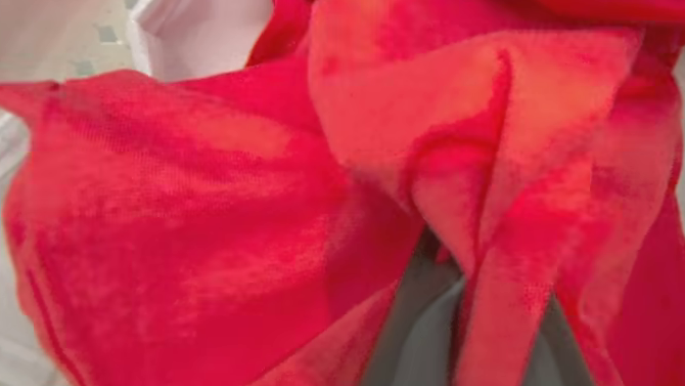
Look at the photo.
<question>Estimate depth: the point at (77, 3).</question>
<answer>about 14.7 cm</answer>
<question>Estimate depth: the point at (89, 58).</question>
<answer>about 15.9 cm</answer>
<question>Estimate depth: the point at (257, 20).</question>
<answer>about 19.2 cm</answer>
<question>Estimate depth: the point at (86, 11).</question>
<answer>about 15.1 cm</answer>
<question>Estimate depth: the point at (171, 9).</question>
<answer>about 17.1 cm</answer>
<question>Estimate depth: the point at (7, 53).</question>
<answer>about 14.1 cm</answer>
